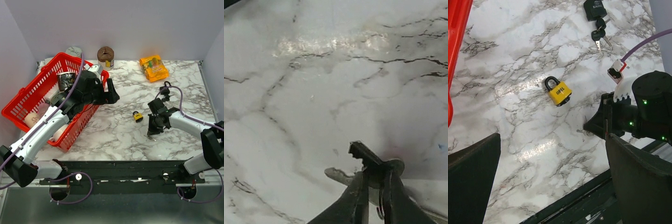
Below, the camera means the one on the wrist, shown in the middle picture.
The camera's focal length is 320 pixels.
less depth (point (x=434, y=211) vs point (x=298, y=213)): Point (x=434, y=211).
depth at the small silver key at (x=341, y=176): 16.2 cm.
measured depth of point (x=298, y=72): 13.9 cm.
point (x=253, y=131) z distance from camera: 16.5 cm.
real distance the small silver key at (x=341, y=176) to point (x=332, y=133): 2.6 cm.
